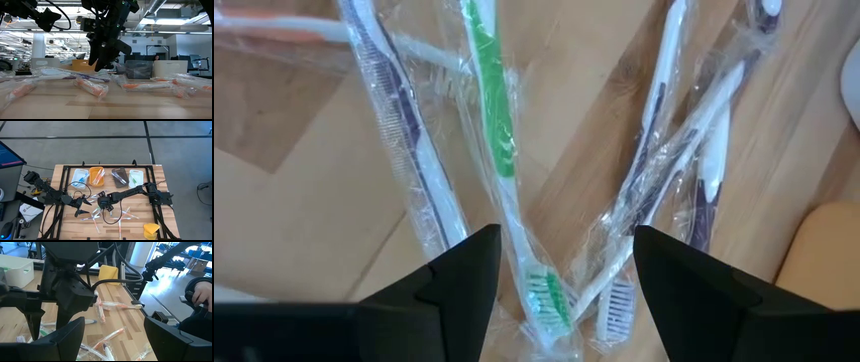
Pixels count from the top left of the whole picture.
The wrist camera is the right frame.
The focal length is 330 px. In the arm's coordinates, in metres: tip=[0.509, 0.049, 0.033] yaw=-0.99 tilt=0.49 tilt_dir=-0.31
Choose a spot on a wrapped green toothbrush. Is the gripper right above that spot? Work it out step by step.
Wrapped green toothbrush: at (499, 151)
Spot straight below the gripper: (527, 219)
Offset right in the image ≈ -0.014 m
Offset up in the image ≈ 0.030 m
Image right, in the arm's axes = (cos(yaw), sin(yaw)) = (cos(-0.99), sin(-0.99)) = (0.549, -0.836)
Image up, in the arm's axes = (-sin(yaw), cos(yaw)) = (0.836, 0.549)
Move = offset right × image right + offset up × image up = -0.014 × (0.549, -0.836) + 0.030 × (0.836, 0.549) = (0.017, 0.028) m
New position = tip + move = (0.509, 0.049) + (0.017, 0.028) = (0.526, 0.077) m
Distance to move = √(0.017² + 0.028²) = 0.033 m
Lined up (within 0.02 m)? 0.033 ≥ 0.02, so no
